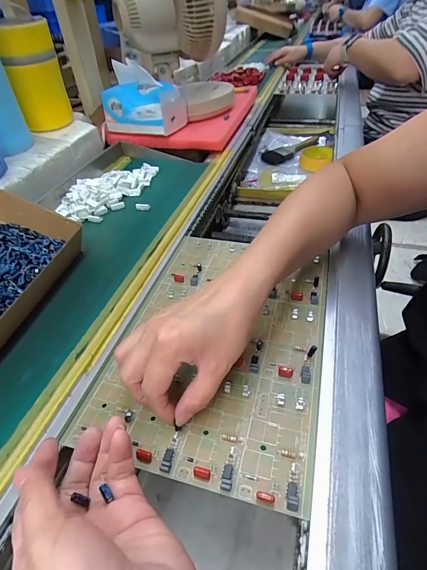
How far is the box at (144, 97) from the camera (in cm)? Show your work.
Edge pixels: (101, 98), (184, 98)
Actual size ≈ 16.0 cm
Size in pixels = 184 − 101 = 83 px
Focal length ≈ 340 px
Depth = focal length × actual size / size in pixels = 340 × 16.0 / 83 = 65.5 cm
